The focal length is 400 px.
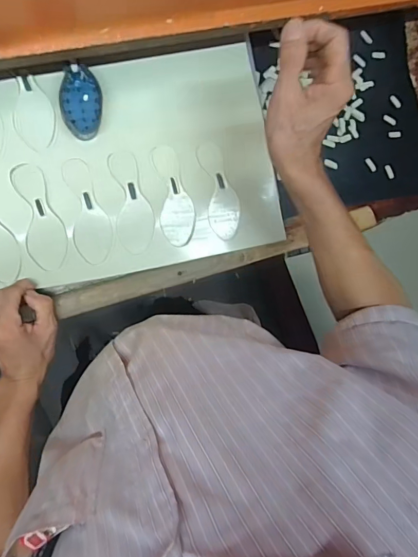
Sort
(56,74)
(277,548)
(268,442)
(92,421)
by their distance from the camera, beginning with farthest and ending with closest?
(56,74) → (92,421) → (268,442) → (277,548)

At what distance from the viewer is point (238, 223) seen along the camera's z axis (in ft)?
1.853

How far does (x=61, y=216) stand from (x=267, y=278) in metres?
1.104

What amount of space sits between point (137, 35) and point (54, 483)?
0.448 meters

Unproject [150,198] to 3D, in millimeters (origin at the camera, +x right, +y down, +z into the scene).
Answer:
(-76, -104, 524)

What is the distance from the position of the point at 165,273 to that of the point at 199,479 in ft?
1.087

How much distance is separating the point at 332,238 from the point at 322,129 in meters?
0.111

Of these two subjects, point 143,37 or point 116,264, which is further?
point 116,264

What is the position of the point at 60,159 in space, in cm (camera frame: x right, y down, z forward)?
(-18.3, -14.7, 49.4)

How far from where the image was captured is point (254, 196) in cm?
57.3

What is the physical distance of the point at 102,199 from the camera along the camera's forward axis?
51.0cm

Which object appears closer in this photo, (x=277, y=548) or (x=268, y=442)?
(x=277, y=548)

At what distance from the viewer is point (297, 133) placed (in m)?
0.376

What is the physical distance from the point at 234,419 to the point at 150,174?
0.344m

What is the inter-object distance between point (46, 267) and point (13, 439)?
0.666 ft

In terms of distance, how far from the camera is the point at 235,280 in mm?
1613

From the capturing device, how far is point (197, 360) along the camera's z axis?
346mm

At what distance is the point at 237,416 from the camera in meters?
0.295

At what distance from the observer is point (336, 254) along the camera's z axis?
43.1 cm

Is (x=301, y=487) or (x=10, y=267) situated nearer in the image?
(x=301, y=487)

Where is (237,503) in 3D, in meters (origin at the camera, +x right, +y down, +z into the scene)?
(0.016, 0.130, 0.234)

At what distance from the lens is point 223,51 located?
52.5cm

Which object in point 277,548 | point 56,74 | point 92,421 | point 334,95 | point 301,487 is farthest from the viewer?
point 56,74
